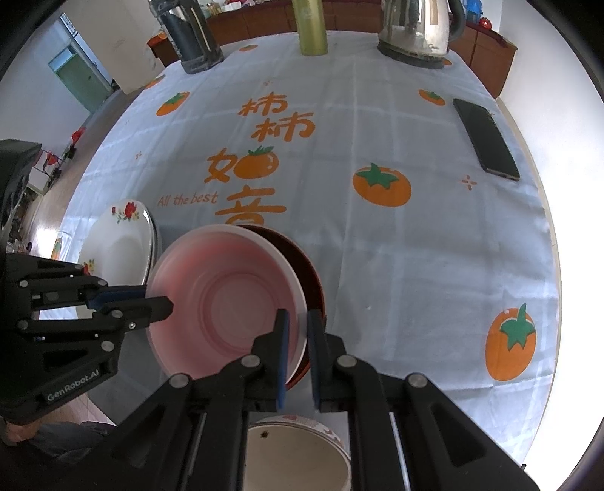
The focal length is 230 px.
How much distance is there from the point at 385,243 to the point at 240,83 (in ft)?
1.33

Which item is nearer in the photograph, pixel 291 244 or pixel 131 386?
pixel 291 244

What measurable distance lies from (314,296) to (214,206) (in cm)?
17.8

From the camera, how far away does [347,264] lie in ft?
0.68

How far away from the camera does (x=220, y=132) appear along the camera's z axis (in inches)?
11.87

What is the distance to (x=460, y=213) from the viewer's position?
201 millimetres

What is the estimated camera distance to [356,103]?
0.28 meters

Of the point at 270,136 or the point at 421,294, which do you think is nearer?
the point at 421,294

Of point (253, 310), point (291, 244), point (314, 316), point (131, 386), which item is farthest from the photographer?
point (131, 386)

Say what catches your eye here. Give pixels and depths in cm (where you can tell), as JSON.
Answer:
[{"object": "beige bowl", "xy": [298, 456], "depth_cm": 15.7}, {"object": "tablecloth", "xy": [377, 264], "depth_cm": 20.2}, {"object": "kettle", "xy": [415, 30]}, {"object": "dark jug", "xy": [192, 38]}, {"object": "green bottle", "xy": [310, 27]}, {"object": "pink bowl", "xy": [223, 298], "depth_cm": 17.7}]

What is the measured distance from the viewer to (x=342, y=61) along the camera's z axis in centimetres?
32.8

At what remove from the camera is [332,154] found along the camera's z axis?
24.9 centimetres

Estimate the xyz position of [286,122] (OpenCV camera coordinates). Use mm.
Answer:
(-12, -187, 281)

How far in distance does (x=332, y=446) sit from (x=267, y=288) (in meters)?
0.13

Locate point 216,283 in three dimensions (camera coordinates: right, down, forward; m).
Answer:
(-0.062, 0.020, 0.176)

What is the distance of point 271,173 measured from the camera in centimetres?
25.5

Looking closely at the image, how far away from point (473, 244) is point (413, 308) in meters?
0.10

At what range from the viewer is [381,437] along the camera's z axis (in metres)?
0.04
